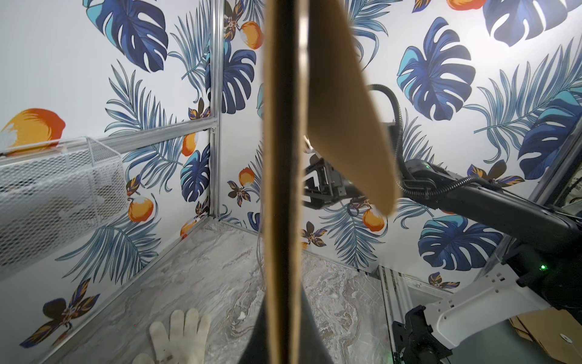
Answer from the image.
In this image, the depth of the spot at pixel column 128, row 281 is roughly 0.581 meters.
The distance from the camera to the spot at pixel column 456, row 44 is 0.529 meters.
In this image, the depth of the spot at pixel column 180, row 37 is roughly 0.569 meters.
